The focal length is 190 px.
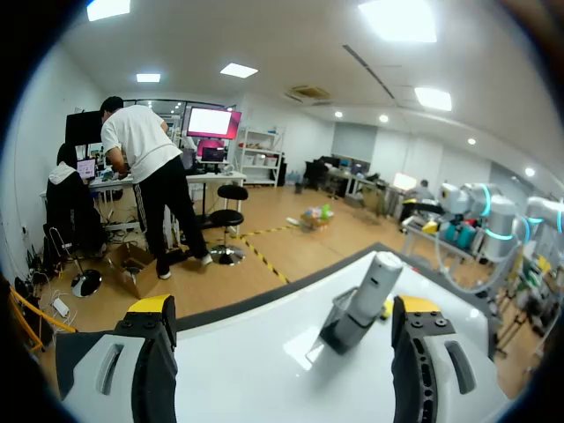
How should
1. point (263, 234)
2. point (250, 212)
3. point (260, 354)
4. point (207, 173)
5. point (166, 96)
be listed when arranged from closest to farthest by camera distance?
1. point (260, 354)
2. point (207, 173)
3. point (263, 234)
4. point (250, 212)
5. point (166, 96)

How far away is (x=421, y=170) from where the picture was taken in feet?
11.955

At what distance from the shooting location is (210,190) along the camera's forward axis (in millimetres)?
3024

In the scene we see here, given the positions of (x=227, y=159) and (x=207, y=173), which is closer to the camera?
(x=207, y=173)

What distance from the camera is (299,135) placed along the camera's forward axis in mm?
5154

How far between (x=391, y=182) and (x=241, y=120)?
13.903ft

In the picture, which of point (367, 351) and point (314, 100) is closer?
point (367, 351)

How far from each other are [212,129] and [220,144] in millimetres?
273

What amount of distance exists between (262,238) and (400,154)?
4181 millimetres

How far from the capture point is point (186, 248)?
5.693 feet

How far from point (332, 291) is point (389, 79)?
125.28 inches

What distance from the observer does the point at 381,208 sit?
3315 mm

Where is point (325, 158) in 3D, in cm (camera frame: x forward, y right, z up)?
(570.3, 125.0, 193.4)

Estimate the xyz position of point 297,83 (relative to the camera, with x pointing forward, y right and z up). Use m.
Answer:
(3.148, 0.223, 2.813)

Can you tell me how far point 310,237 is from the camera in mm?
2561

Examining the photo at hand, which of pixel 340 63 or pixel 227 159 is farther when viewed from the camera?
pixel 227 159

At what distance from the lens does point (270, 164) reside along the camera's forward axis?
4.873 metres

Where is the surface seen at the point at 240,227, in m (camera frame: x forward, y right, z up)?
(2.453, -0.623, -0.127)

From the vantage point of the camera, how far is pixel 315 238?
2.560 m

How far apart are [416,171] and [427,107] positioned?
1.858 m

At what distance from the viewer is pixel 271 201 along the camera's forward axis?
3.860 m

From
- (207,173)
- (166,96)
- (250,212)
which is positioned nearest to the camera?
(207,173)

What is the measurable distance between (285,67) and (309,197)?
10.166 ft
